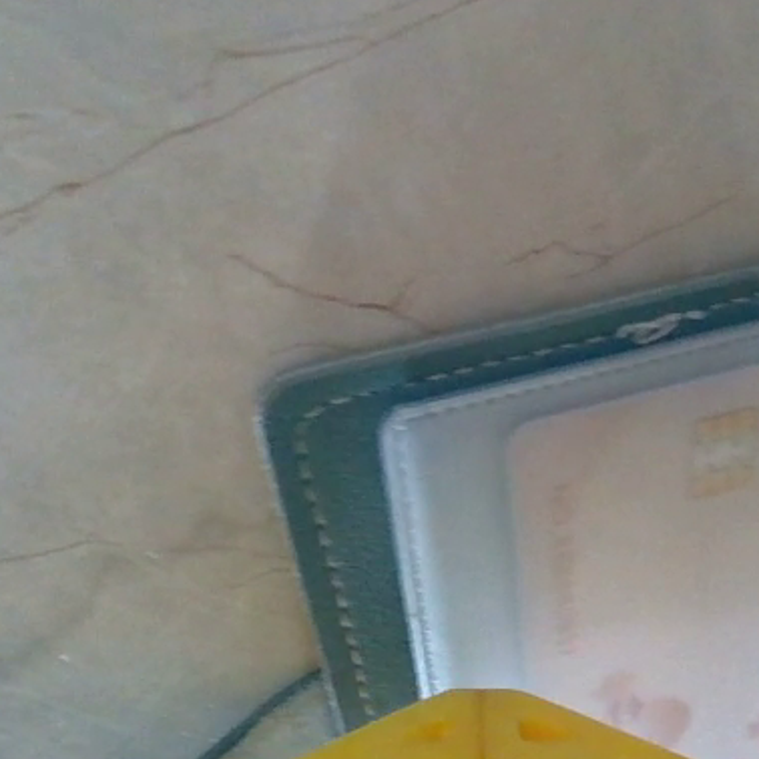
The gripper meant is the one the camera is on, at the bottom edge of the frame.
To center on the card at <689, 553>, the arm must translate right.
